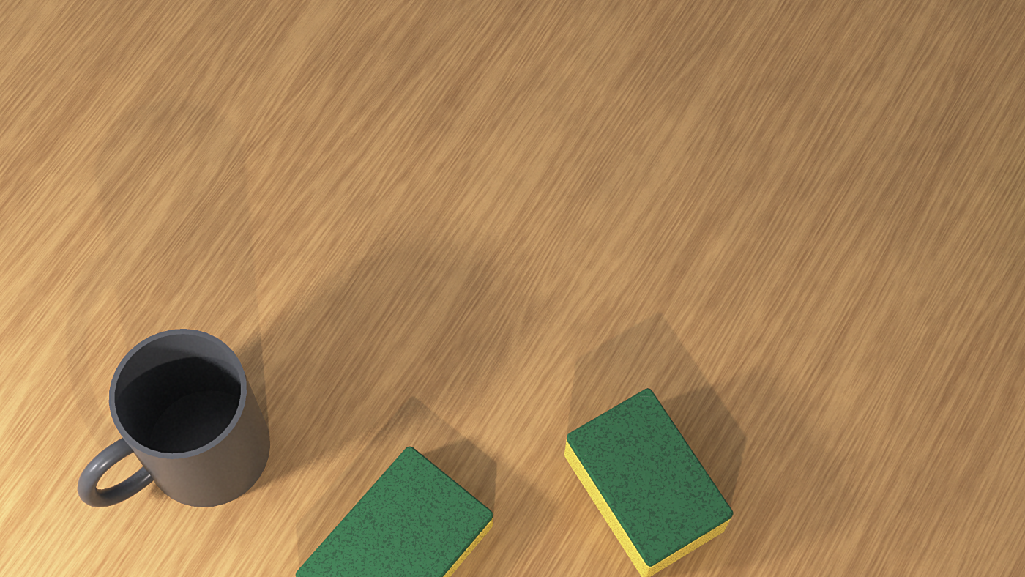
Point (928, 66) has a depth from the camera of 1.05 m.
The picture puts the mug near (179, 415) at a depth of 0.95 m.
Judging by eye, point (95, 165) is 1.02 m from the camera.
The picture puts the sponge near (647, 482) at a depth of 0.90 m.
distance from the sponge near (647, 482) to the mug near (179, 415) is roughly 0.28 m
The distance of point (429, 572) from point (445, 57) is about 0.34 m.
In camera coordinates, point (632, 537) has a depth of 0.89 m.
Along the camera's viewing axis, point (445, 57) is 1.05 m out.
